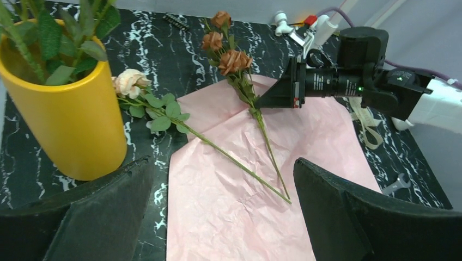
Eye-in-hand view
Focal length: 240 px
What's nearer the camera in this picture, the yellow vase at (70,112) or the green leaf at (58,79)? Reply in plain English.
In the comparison between the yellow vase at (70,112) and the green leaf at (58,79), the closer to the camera is the green leaf.
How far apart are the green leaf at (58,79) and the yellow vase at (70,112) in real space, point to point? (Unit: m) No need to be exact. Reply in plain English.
The real-world distance between the green leaf at (58,79) and the yellow vase at (70,112) is approximately 0.04 m.
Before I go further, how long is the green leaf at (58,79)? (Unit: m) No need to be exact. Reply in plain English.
In the real world, the longest dimension of the green leaf at (58,79) is about 0.02 m.
